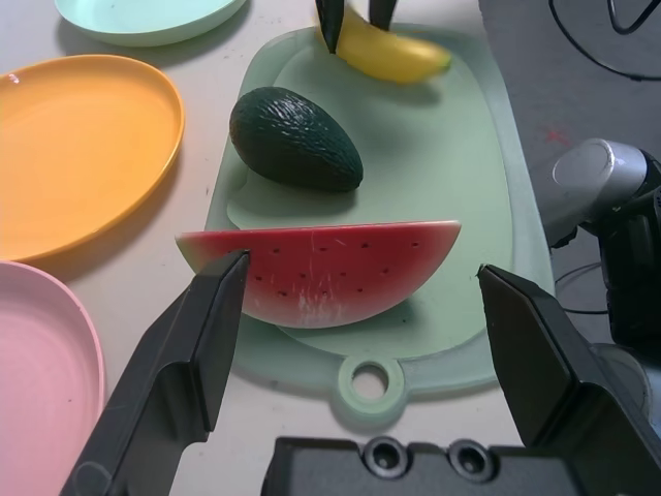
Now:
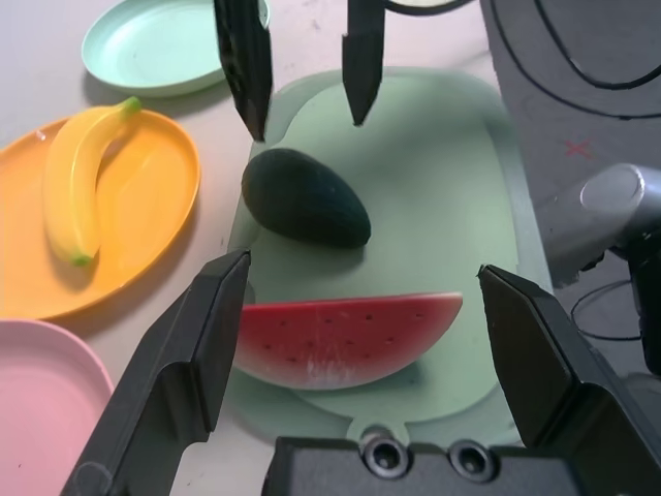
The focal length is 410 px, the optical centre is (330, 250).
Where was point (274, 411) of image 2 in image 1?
[264, 351]
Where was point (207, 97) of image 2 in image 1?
[191, 48]
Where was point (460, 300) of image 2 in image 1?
[457, 227]
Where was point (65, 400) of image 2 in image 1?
[44, 344]
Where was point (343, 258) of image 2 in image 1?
[334, 202]
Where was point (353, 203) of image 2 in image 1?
[346, 144]
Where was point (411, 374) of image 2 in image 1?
[404, 313]
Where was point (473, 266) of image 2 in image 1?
[465, 211]
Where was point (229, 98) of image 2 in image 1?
[215, 49]
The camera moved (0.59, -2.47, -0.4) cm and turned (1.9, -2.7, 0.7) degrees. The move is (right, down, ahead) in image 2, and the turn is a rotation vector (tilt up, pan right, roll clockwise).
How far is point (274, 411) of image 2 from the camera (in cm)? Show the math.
Same point in image 1: (264, 351)
Lens distortion: small
With the camera's turn undone = (264, 351) rotated by (-1.9, 2.7, -0.7) degrees = (285, 366)
Parallax in y = 366 - 411 = -45 px
Pixels from centre = 366 - 250 = 116 px
Depth = (focal length * move down - pixels from centre * move ahead) / parallax = (410 * (-2.47) - 116 * (-0.4)) / (-45) = (-1012.7 - (-46.4)) / (-45) = -966.3 / (-45) = 21.5 cm
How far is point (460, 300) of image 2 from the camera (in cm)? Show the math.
Same point in image 1: (457, 227)
Lens distortion: small
With the camera's turn undone = (457, 227) rotated by (-1.9, 2.7, -0.7) degrees = (478, 239)
Parallax in y = 239 - 300 = -61 px
Pixels from centre = 239 - 250 = -11 px
Depth = (focal length * move down - pixels from centre * move ahead) / parallax = (410 * (-2.47) - (-11) * (-0.4)) / (-61) = (-1012.7 - 4.4) / (-61) = -1017.1 / (-61) = 16.7 cm
